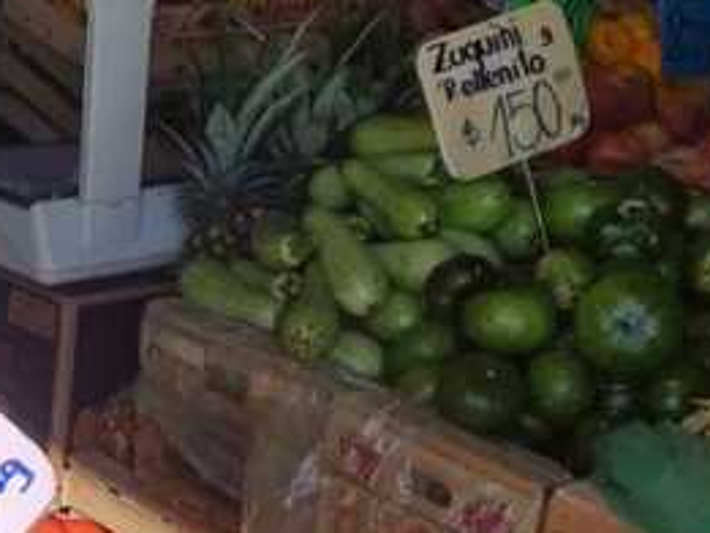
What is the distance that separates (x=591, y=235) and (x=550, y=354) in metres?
0.35

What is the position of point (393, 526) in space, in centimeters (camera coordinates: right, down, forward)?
(7, 47, 333)

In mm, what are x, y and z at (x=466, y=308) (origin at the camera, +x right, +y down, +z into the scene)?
(201, 80, 3460)

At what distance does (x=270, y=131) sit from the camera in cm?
400

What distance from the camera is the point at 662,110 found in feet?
15.5

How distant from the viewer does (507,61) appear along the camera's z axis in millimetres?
3641

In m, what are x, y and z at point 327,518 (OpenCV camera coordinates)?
(-0.05, 0.47, 3.44)

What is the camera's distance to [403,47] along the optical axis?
4.37 meters

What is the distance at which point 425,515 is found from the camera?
327cm

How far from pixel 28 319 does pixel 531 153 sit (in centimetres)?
110

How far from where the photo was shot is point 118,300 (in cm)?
385

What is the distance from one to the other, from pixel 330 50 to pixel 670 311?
1.20 metres

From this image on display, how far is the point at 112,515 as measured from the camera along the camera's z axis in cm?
393

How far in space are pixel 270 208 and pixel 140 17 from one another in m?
0.53

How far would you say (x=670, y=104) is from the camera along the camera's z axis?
474cm

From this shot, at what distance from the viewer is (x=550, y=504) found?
3065 mm

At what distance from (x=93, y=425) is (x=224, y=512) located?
373 millimetres

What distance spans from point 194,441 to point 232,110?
30.6 inches
